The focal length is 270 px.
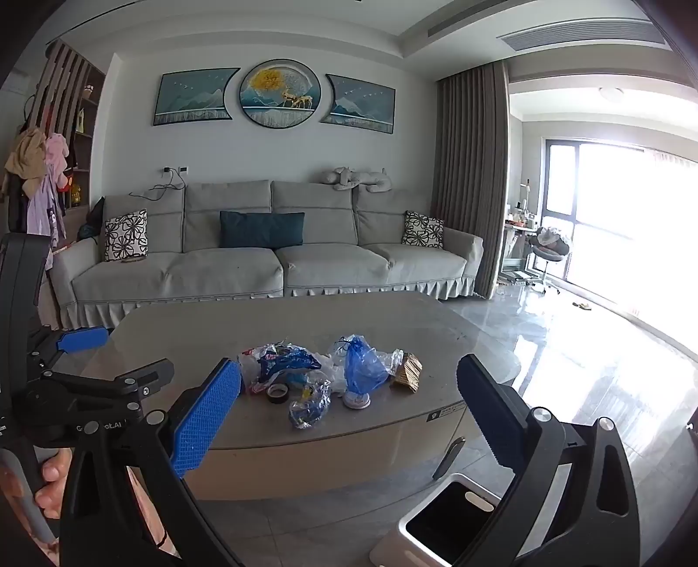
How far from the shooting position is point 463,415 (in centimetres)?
51.3

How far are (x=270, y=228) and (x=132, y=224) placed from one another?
1056mm

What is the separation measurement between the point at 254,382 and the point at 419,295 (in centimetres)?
77.5

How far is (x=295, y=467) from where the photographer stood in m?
0.394

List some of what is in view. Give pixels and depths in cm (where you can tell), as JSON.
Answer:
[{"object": "tape roll", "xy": [277, 394], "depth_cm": 48.1}, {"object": "open bin", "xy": [445, 519]}, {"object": "desk", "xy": [183, 331], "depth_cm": 65.1}, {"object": "clear bag", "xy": [311, 408]}, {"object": "brown packet", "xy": [408, 370], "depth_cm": 53.6}, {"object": "blue plastic bag", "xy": [362, 368], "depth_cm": 48.8}]

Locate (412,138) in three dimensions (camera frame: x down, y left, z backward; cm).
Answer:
(-158.8, -68.9, -248.7)

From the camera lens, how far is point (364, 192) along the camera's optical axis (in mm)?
2243

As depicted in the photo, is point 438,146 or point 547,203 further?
point 547,203

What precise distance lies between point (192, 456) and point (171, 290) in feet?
4.987

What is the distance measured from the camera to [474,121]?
2045 mm

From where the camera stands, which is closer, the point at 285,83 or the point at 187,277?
the point at 187,277

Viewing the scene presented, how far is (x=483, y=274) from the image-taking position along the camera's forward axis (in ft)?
7.276

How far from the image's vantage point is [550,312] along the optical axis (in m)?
2.075

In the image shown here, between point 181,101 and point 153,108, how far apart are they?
276mm

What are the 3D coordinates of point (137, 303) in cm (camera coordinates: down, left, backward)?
(9.3, 120.1, -117.7)

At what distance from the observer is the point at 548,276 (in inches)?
122.24

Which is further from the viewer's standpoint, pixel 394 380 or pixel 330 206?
pixel 330 206

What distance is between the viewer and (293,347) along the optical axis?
0.525 m
